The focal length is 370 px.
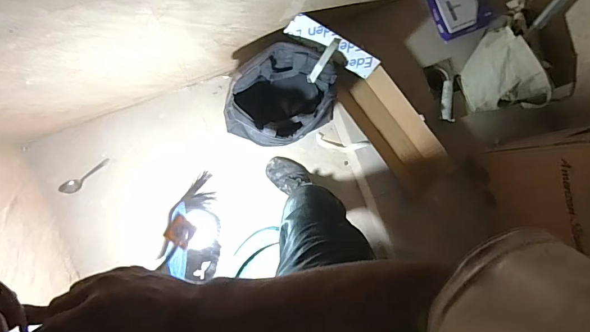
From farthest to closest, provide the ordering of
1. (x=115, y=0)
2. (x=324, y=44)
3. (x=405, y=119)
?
(x=405, y=119), (x=324, y=44), (x=115, y=0)

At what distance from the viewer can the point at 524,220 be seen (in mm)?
1079

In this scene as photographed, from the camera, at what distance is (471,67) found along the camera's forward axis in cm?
127.8

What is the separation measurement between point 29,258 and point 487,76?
4.807ft

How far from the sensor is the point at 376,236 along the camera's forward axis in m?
1.32

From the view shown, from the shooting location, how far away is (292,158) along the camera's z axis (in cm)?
132.9

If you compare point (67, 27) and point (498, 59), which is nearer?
point (67, 27)

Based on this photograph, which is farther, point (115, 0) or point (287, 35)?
point (287, 35)

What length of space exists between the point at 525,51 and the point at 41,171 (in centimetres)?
153.2

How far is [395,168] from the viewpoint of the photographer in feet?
4.18

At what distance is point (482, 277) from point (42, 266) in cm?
113.3

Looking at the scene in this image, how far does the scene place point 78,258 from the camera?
3.806 feet

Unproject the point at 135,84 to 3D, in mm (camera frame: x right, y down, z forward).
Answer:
(-512, -261, 1200)

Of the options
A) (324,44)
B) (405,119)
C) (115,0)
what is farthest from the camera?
(405,119)

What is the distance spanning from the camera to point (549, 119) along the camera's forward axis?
1332mm

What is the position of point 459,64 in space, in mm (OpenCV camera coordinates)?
(587, -363, 1335)

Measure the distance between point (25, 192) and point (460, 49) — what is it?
1.49 meters

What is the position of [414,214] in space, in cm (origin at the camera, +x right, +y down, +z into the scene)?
(41.7, 17.1, 128.4)

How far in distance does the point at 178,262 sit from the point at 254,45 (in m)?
0.72

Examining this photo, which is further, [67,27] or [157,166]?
[157,166]

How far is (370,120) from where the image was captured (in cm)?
125.6

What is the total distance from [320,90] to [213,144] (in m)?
0.41

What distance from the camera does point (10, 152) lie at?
1.08 metres
